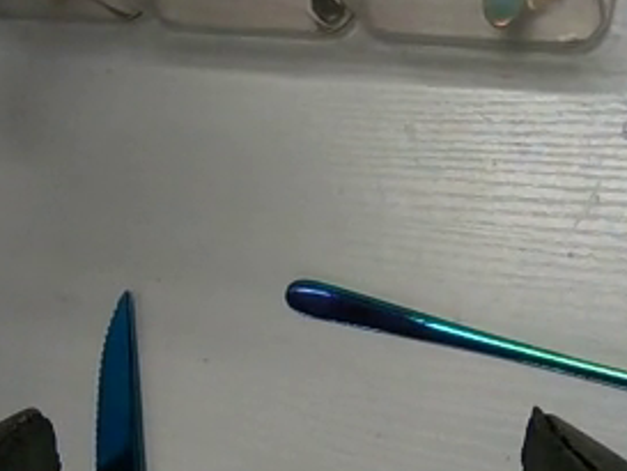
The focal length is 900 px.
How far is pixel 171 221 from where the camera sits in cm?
31.4

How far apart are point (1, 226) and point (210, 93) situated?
0.098 m

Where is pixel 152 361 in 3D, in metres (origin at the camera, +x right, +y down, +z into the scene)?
(-0.056, 0.044, 0.310)

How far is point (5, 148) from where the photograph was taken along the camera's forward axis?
34.6cm

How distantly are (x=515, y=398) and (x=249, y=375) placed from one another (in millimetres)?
88

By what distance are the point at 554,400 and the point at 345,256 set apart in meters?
0.079

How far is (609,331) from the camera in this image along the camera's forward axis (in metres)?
0.254

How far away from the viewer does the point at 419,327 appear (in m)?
0.275

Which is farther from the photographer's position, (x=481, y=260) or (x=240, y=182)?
(x=240, y=182)

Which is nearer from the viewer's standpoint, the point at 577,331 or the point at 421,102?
the point at 577,331

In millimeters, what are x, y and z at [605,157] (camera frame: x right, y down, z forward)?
(84, -22, 262)

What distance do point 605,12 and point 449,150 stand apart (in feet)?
0.194

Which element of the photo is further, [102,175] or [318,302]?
[102,175]

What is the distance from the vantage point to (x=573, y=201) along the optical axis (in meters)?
0.264

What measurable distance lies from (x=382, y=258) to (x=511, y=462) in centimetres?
7.4

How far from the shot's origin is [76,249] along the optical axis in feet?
1.076

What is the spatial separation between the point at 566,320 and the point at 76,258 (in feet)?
0.570

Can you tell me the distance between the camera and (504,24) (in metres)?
0.266

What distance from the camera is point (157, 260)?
1.031ft

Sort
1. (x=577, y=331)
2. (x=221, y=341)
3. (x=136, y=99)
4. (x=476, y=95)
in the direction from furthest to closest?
1. (x=136, y=99)
2. (x=221, y=341)
3. (x=476, y=95)
4. (x=577, y=331)

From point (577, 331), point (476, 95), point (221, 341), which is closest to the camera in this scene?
point (577, 331)

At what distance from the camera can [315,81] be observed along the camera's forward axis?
301mm

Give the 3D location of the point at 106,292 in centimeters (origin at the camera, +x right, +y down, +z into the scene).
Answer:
(-7.3, 2.1, 32.0)
